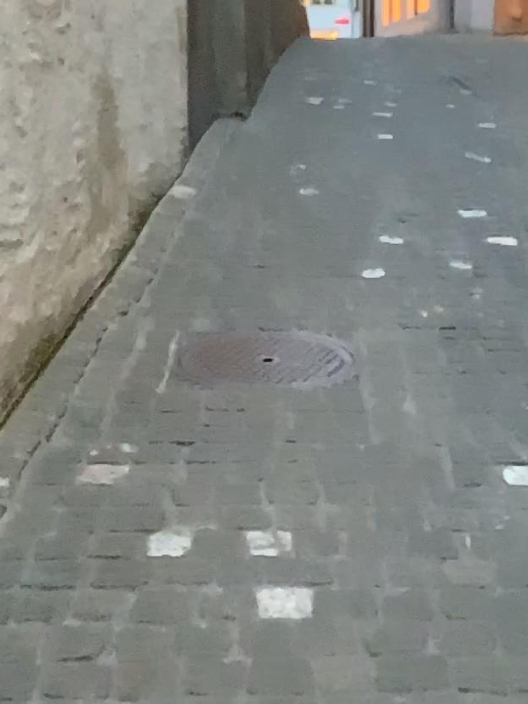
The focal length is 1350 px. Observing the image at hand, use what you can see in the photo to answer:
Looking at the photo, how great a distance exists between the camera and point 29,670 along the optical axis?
2.11 metres

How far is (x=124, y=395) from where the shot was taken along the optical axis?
10.7 ft

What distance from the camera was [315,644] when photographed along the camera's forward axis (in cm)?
218

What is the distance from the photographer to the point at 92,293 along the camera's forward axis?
13.2 ft

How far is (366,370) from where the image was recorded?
3435 mm

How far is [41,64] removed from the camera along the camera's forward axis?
3.40 m

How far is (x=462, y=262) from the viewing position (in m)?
4.45

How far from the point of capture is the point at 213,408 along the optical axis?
125 inches

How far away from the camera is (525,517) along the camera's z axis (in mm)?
2629
